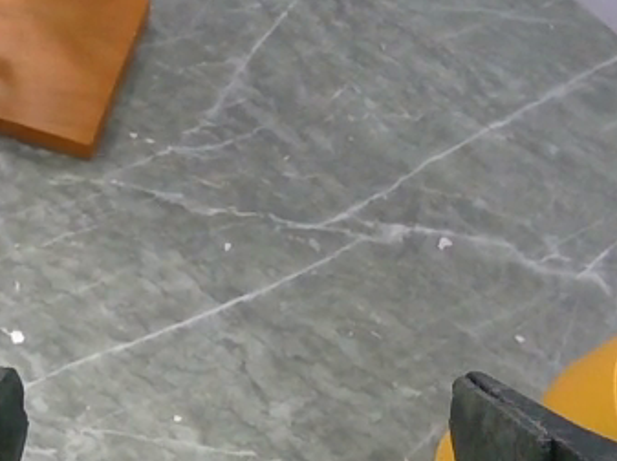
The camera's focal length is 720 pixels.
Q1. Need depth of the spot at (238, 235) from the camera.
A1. Approx. 438 millimetres.

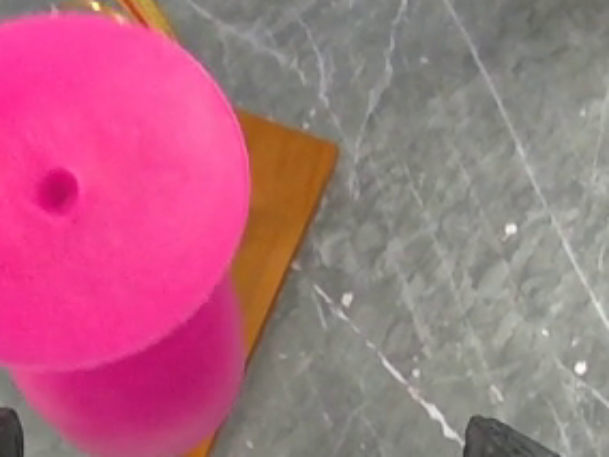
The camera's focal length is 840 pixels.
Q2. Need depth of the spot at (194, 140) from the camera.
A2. Approx. 169 millimetres.

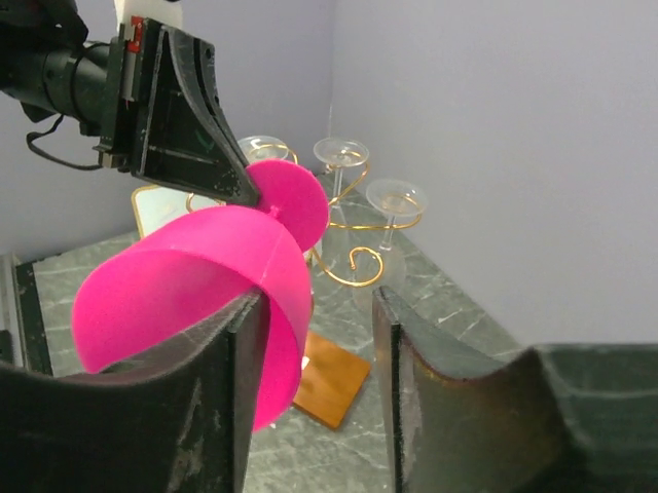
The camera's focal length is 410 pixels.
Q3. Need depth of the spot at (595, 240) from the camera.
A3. Approx. 555 millimetres.

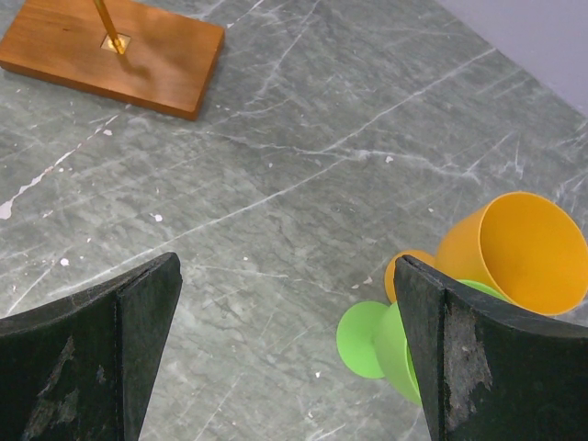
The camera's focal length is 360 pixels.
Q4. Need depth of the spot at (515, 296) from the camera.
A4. Approx. 282 millimetres.

